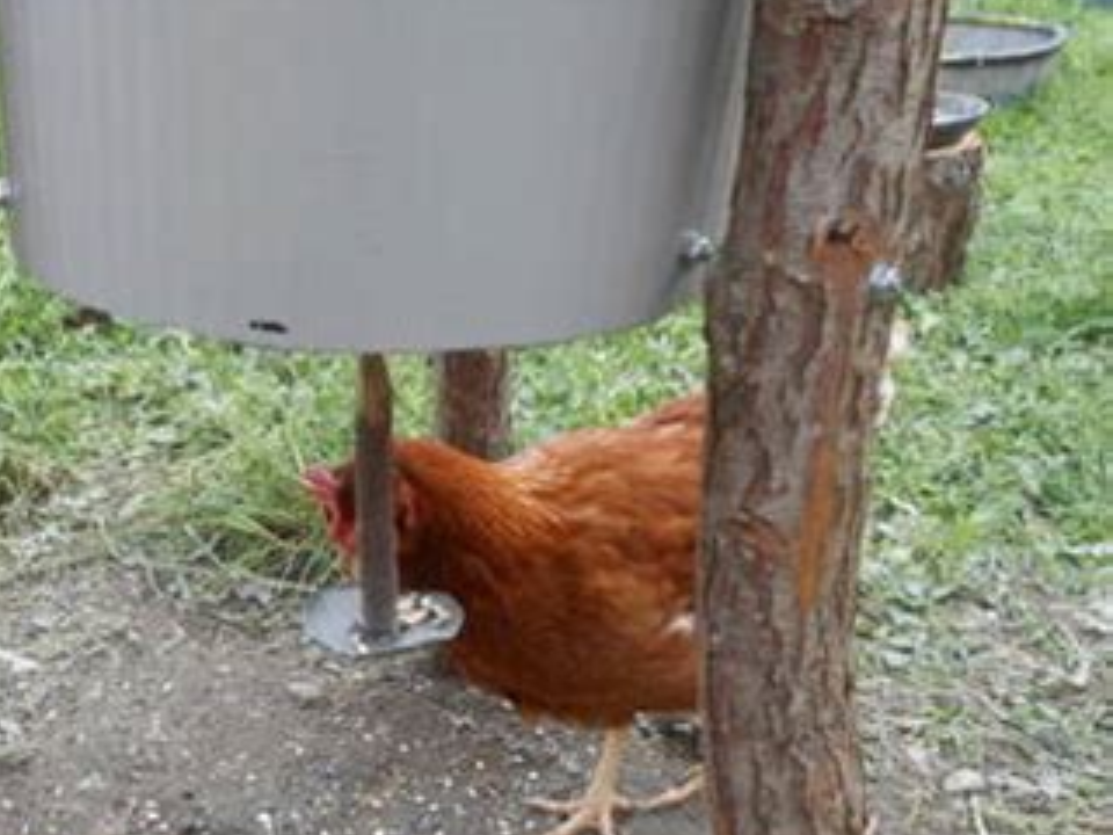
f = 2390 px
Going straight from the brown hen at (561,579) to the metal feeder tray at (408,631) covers 0.19 metres.
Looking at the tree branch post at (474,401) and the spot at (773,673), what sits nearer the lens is the spot at (773,673).
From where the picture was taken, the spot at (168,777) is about 1.47 metres away.
